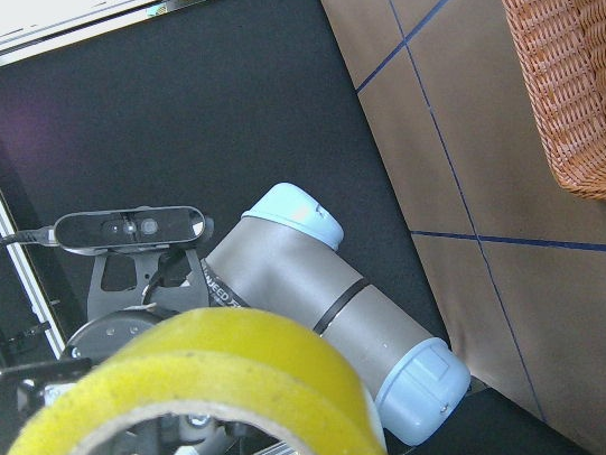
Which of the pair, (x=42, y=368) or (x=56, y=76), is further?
(x=56, y=76)

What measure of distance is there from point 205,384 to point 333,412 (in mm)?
29

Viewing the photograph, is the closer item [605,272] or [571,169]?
[571,169]

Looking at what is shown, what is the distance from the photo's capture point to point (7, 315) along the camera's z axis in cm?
127.7

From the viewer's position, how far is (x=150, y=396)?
118mm

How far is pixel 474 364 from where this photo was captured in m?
1.30

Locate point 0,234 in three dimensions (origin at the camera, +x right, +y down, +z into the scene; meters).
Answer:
(-0.733, 0.018, 1.285)

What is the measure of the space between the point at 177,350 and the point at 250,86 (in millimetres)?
1317

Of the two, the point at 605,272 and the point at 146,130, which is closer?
the point at 605,272

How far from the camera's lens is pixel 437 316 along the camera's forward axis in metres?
1.45

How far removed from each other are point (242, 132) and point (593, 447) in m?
1.04

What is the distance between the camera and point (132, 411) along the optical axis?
0.12 metres

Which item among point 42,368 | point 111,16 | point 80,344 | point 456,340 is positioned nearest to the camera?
point 42,368

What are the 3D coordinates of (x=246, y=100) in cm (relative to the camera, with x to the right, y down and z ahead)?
(-14.7, -33.5, 137.3)

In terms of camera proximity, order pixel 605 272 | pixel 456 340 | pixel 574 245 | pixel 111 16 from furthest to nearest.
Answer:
pixel 456 340, pixel 111 16, pixel 574 245, pixel 605 272

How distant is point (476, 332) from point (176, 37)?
1044mm

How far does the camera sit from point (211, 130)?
136.9 centimetres

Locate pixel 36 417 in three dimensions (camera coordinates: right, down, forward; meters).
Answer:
(-0.061, 0.044, 0.122)

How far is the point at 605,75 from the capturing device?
524 millimetres

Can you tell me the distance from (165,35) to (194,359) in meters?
1.37

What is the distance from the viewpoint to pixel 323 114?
1393 millimetres

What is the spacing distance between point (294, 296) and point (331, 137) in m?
1.02

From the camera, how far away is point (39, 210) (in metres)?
1.33
